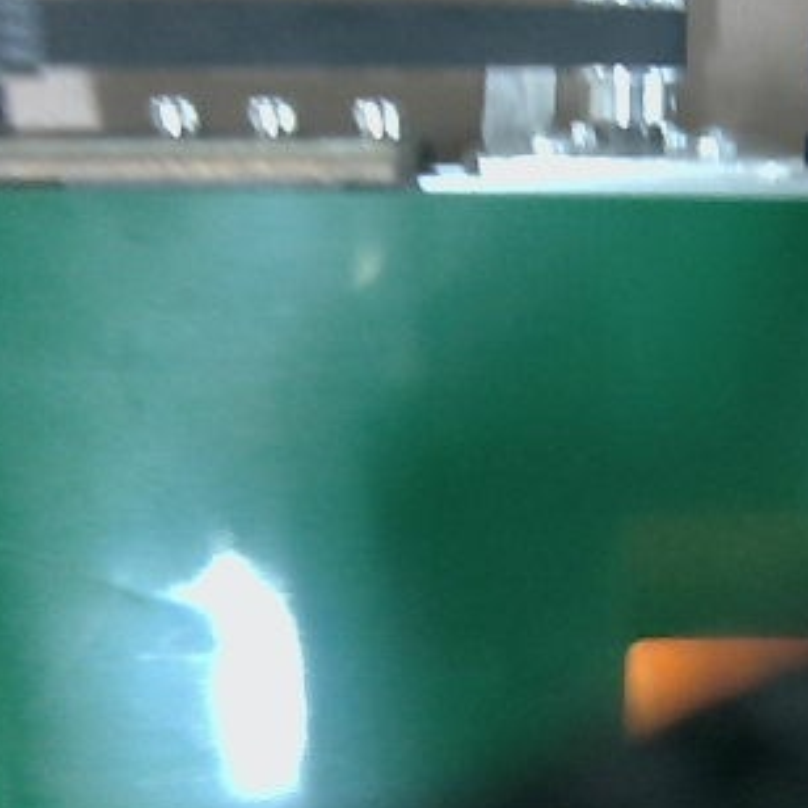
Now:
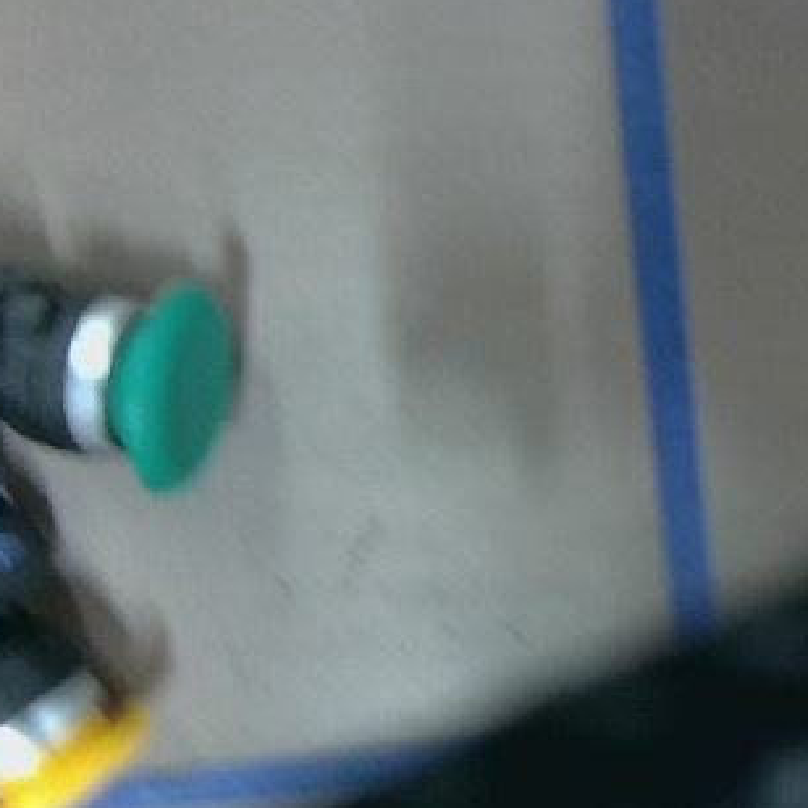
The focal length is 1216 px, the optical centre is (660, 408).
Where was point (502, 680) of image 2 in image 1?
out of view
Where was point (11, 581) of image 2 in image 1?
out of view
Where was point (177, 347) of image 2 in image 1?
out of view
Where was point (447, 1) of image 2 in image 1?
out of view
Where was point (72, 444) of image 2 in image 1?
out of view
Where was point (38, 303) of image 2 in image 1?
out of view
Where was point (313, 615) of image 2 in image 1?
out of view
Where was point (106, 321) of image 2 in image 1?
out of view
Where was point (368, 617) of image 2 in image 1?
out of view
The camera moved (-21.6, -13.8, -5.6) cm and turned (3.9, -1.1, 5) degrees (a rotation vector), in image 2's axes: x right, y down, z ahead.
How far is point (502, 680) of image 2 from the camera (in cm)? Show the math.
Same point in image 1: out of view, so can't triangulate
Depth by eye ≈ 27.3 cm
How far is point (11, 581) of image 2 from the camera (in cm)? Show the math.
Same point in image 1: out of view, so can't triangulate
Depth by eye ≈ 24.1 cm
